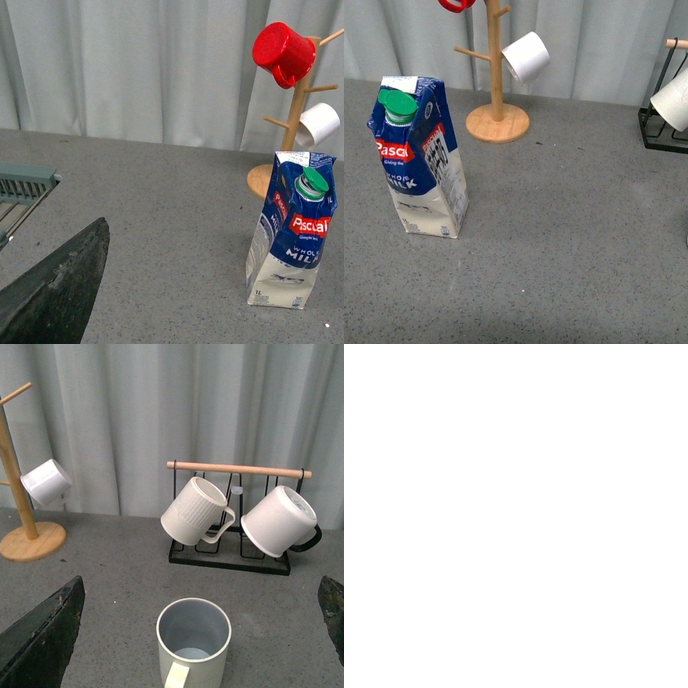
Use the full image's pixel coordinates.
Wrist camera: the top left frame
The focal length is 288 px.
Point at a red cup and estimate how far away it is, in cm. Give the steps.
Location: (282, 54)
Edge pixels: (261, 31), (306, 73)
Size in pixels = √((306 − 261)² + (73 − 31)²) = 62 px
Real size ≈ 9.1 cm
Distance = focal length × real size / size in pixels = 288 × 9.1 / 62 = 42.3 cm
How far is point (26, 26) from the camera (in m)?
0.60
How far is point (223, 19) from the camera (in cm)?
56.4
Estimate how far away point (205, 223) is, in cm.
50.1
